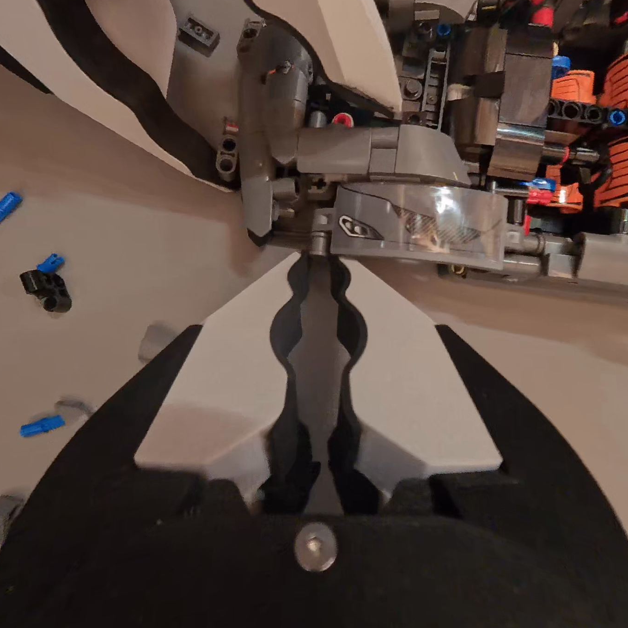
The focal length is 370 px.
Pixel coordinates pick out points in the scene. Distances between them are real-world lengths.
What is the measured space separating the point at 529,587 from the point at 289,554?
0.030 metres

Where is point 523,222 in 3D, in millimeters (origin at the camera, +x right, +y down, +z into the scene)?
(70, -31, 121)

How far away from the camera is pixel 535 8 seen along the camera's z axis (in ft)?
0.376

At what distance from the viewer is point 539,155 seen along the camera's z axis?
0.115m

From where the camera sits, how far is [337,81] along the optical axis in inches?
3.65

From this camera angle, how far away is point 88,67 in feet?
0.344

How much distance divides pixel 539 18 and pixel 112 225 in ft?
0.583

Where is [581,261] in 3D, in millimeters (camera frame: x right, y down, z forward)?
(85, -17, 116)

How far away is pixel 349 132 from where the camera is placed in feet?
0.376

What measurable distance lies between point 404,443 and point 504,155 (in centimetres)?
10.0

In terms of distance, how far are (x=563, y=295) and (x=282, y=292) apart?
131 mm

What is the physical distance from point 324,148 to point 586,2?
0.104 m

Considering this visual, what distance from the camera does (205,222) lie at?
159 mm

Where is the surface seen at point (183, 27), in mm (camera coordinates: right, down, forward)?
(-56, -124, 152)

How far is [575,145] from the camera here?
0.130m

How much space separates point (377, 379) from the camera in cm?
8.0

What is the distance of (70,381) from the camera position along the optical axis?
0.158m

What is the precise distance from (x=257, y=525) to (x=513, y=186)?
0.124 metres
